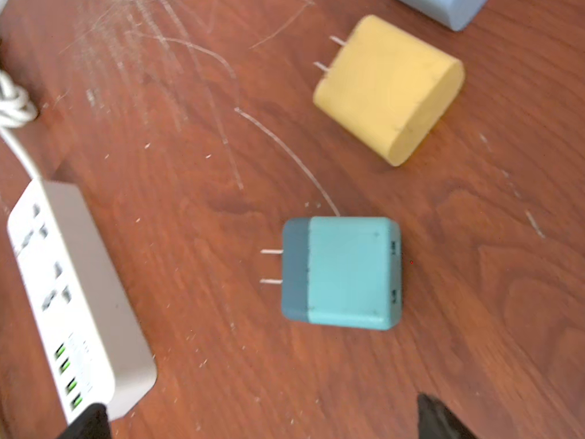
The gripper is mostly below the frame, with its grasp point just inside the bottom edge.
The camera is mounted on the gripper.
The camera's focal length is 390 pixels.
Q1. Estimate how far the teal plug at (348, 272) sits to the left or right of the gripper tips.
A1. 1.1 inches right

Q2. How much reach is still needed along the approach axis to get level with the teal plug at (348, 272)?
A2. 2.3 inches

